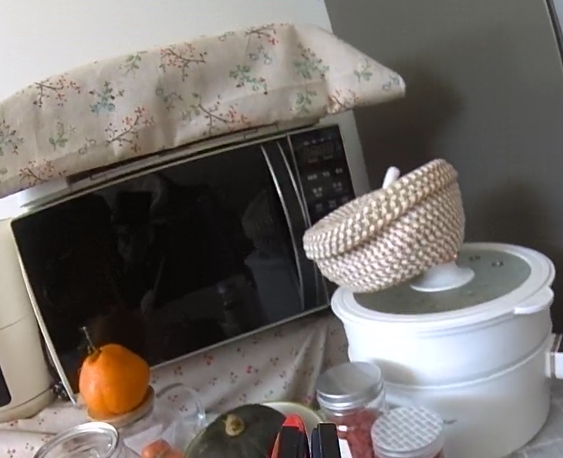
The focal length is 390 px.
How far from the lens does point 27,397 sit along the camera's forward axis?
0.583 m

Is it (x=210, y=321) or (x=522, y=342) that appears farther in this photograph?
(x=210, y=321)

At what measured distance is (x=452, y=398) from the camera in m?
0.379

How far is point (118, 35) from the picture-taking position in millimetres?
844

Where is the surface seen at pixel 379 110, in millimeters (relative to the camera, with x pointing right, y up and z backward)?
(185, 235, -871)

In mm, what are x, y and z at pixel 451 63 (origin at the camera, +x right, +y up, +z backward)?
(250, 258, -642)

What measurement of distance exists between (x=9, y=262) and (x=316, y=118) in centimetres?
48.4

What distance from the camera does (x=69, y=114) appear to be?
509mm

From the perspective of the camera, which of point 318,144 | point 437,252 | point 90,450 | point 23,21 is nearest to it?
point 90,450

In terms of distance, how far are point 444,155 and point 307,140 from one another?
0.821 ft

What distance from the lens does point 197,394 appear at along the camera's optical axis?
633mm

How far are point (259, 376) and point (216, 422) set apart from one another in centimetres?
23.5

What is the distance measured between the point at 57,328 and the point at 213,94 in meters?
0.352

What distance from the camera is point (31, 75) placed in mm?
796

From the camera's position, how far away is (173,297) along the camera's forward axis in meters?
0.587

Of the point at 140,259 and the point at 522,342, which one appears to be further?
the point at 140,259

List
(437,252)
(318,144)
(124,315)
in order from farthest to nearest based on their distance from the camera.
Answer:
(318,144)
(124,315)
(437,252)

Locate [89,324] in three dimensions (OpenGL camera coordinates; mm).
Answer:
(-247, -114, -551)

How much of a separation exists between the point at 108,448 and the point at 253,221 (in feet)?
1.148

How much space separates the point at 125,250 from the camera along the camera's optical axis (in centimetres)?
56.0

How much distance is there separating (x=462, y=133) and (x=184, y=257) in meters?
0.446

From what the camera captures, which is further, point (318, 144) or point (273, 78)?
point (318, 144)

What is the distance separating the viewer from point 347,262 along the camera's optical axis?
0.454 m
